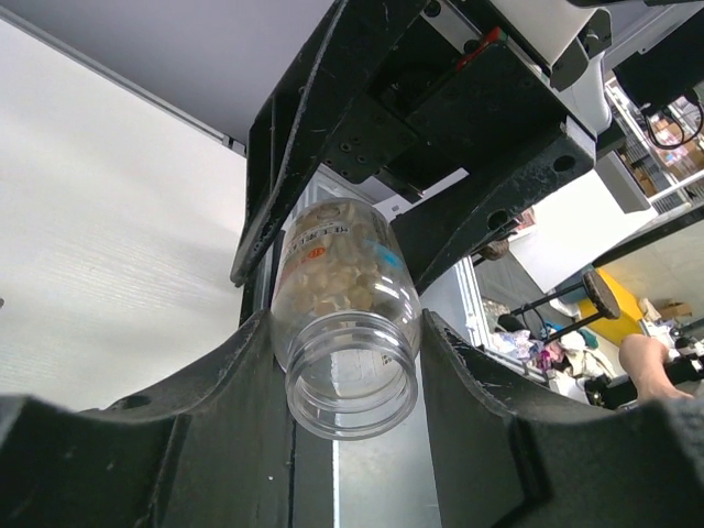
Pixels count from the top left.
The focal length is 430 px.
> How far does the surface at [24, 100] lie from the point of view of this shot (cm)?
I'd say 49 cm.
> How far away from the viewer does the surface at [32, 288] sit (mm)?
It's about 405 mm away.
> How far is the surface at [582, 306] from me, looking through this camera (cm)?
Roughly 353 cm.
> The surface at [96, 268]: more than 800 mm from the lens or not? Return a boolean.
false
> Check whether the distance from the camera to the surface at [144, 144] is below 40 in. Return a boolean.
true
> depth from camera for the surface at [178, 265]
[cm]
Maybe 53 cm.
